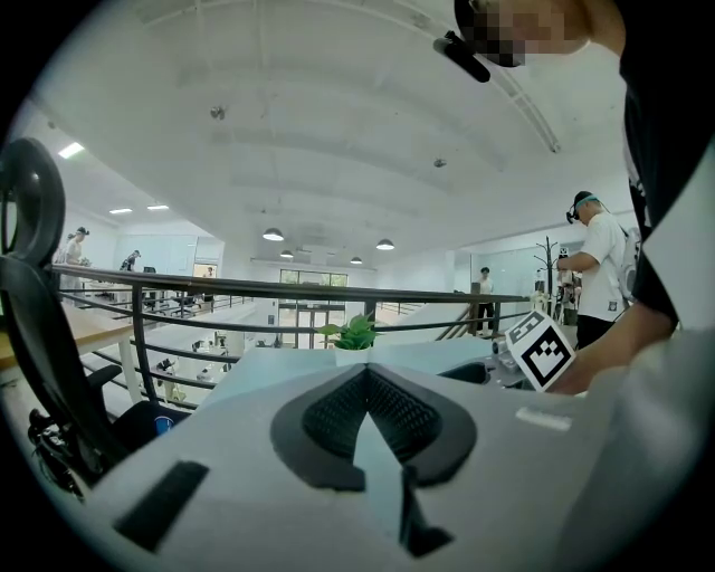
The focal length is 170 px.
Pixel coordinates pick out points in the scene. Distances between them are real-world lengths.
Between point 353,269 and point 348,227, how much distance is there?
1642mm

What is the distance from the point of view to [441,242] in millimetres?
4285

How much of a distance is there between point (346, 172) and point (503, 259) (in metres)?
4.867

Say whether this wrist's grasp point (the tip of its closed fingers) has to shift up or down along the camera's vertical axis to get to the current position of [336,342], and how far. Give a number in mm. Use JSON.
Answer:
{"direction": "down", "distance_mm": 112}

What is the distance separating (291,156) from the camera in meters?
2.832

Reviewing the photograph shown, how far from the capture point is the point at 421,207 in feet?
14.818

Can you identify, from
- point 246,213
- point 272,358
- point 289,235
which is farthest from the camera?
point 289,235

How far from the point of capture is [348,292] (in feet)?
2.882

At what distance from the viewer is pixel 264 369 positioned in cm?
44.6

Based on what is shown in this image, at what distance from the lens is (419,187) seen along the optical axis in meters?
3.661

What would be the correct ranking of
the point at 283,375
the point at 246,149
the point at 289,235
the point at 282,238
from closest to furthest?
1. the point at 283,375
2. the point at 246,149
3. the point at 282,238
4. the point at 289,235

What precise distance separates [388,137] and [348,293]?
10.042 ft

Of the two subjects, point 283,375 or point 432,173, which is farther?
point 432,173

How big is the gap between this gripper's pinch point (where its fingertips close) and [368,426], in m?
0.275

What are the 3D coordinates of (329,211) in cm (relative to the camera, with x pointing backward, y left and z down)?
(-490.0, 98.5, -221.1)

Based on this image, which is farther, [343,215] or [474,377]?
[343,215]

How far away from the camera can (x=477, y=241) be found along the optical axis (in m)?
3.284

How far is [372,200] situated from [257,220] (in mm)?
3800

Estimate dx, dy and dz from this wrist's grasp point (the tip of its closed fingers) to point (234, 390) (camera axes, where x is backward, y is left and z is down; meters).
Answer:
(-0.198, 0.313, 0.204)

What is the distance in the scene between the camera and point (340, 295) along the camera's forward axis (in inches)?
34.15

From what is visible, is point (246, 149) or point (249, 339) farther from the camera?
point (249, 339)

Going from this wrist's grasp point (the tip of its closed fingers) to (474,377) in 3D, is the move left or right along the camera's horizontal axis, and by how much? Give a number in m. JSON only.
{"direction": "right", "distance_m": 0.181}

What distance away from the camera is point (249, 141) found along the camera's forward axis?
2.243 m

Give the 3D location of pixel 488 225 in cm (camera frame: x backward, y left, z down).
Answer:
(-301.5, -274.3, -125.9)

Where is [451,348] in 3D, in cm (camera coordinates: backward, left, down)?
(-76.4, -45.9, 32.7)

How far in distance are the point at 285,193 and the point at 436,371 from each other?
4.927 m

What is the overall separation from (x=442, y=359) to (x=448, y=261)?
430.2cm
